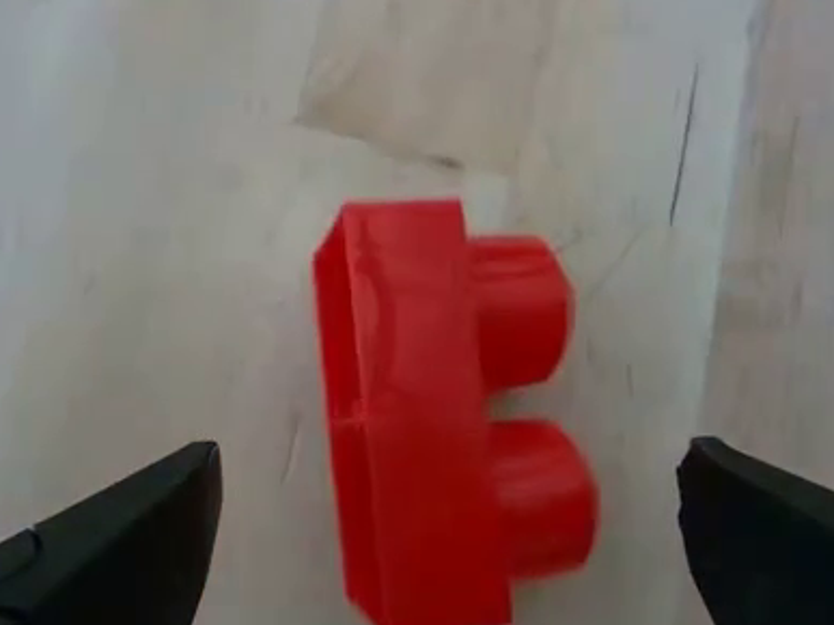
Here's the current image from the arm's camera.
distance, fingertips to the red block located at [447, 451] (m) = 0.013
